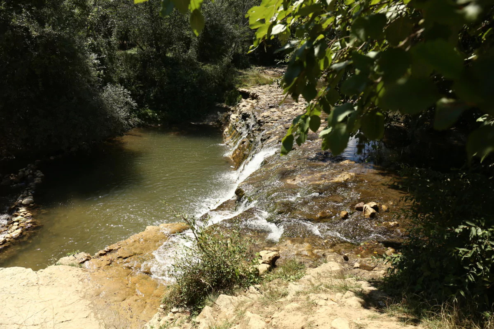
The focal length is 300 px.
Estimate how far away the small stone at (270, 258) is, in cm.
443.0
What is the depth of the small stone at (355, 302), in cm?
285.5
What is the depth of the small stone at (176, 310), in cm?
388.3
